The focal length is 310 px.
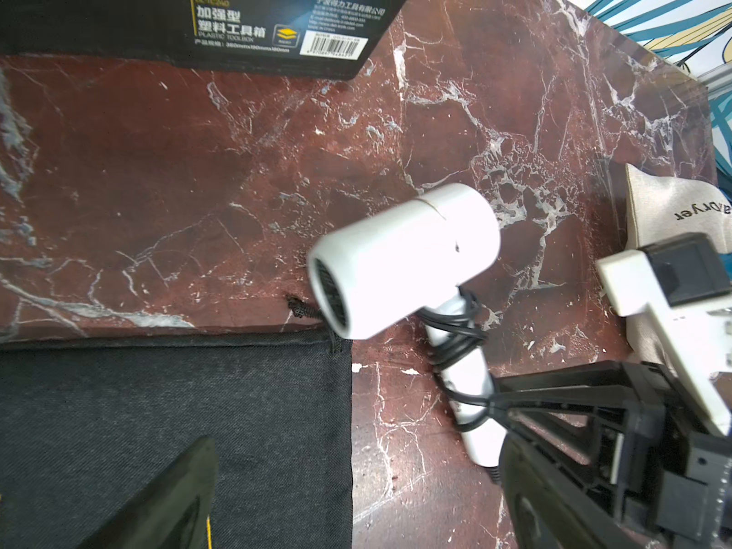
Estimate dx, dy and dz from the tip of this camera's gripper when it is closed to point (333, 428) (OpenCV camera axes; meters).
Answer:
(-0.020, 0.049, 0.117)

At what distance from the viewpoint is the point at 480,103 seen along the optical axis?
31.0 cm

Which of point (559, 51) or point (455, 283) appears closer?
point (455, 283)

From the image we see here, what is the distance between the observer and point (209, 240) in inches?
7.60

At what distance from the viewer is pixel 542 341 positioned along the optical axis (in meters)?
0.32

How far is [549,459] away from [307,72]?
0.29 m

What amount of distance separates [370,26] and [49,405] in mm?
259

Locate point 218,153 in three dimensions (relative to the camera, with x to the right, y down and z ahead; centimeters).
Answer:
(-9.7, -7.5, 19.9)

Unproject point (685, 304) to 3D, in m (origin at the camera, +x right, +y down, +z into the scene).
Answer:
(0.162, 0.014, 0.161)

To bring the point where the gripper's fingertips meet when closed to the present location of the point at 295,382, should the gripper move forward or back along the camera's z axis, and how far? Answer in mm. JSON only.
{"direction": "forward", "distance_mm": 108}

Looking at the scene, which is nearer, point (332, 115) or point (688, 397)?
point (688, 397)

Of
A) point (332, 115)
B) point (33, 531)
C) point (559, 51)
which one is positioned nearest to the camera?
point (33, 531)

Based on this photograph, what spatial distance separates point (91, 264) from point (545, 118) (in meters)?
0.43

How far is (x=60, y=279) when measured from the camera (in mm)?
160

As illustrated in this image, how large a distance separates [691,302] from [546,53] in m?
0.33

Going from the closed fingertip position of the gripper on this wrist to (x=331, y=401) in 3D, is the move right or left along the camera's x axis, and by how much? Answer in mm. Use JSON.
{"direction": "left", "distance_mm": 21}

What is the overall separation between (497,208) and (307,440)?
0.26 m

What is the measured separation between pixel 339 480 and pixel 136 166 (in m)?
0.23

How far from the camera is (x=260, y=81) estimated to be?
215mm

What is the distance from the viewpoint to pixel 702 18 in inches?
18.64

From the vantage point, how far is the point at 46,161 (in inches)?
6.34

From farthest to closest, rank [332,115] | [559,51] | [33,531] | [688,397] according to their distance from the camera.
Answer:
[559,51] → [332,115] → [688,397] → [33,531]

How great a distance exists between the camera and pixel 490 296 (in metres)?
0.29

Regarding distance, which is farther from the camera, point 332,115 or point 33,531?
point 332,115

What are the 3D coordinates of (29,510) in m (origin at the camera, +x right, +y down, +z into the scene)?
(-0.158, 0.104, 0.140)

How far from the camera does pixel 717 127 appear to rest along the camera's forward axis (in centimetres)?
60.0

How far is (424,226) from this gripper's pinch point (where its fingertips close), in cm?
12.5
